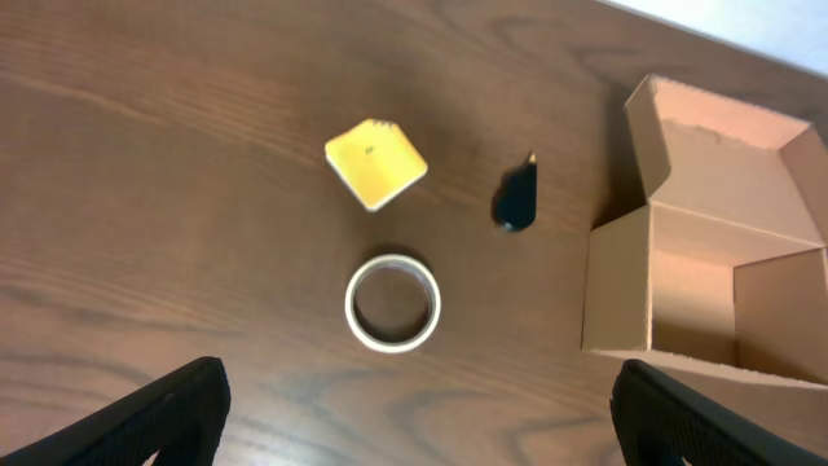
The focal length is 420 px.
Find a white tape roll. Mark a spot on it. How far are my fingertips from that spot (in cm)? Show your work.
Where the fingertips would meet: pixel (412, 382), depth ≈ 9.5 cm
White tape roll: pixel (392, 260), depth ≈ 41.0 cm
Ahead = object depth - fingertip depth = 41.0 - 9.5 = 31.5 cm
Right of the fingertips ≈ -2.3 cm
Down from the fingertips ≈ -0.7 cm
Straight-line distance = √(ahead² + right² + down²) = √(31.5² + (-2.3)² + (-0.7)²) = 31.6 cm
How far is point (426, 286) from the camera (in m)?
0.419
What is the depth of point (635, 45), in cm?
56.1
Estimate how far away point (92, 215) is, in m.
0.394
